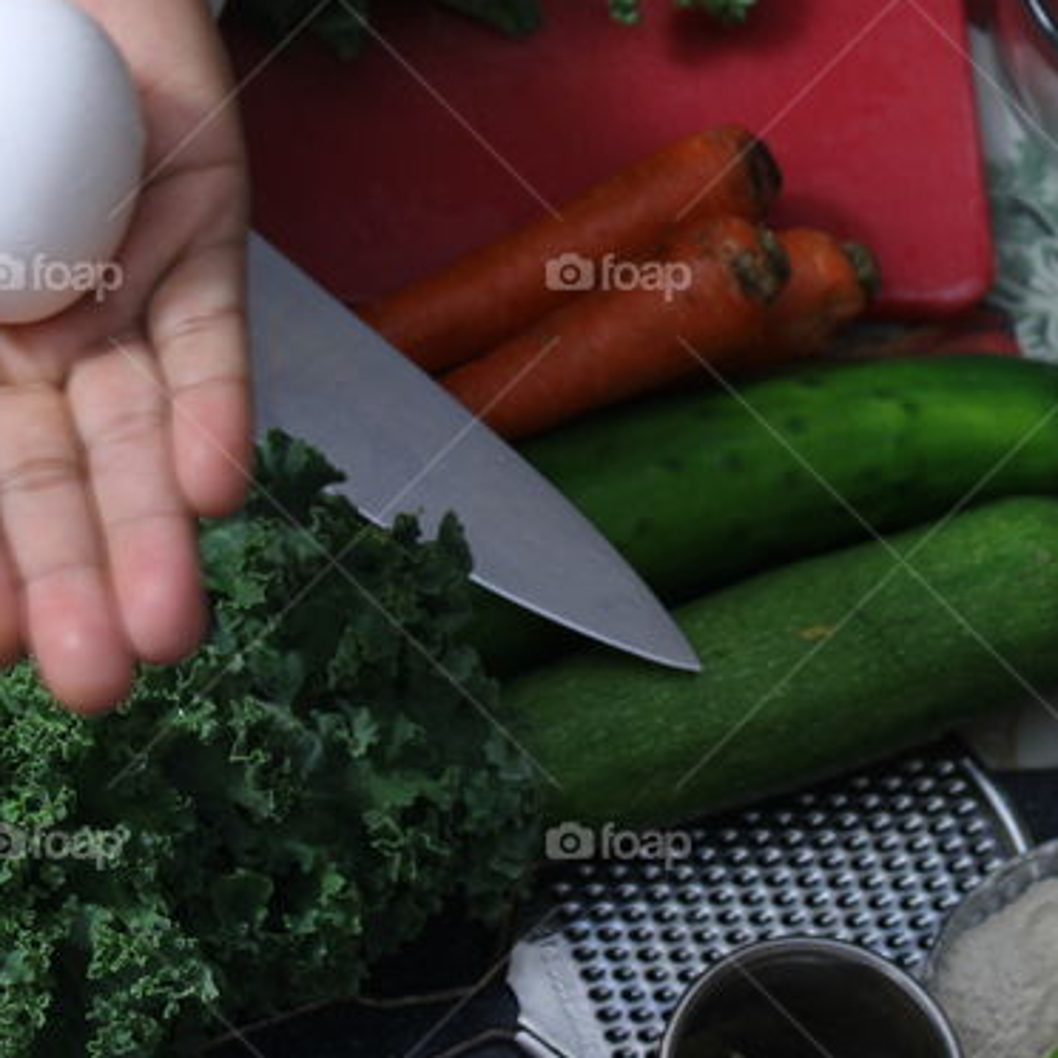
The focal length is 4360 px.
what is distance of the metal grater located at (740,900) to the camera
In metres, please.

Around 0.964 meters.

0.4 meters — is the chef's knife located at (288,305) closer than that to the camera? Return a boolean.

false

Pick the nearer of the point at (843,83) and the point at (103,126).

That would be the point at (103,126).

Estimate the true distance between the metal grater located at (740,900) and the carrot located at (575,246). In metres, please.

roughly 0.156 meters

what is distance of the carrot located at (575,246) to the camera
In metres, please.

Depth: 1.007 meters.

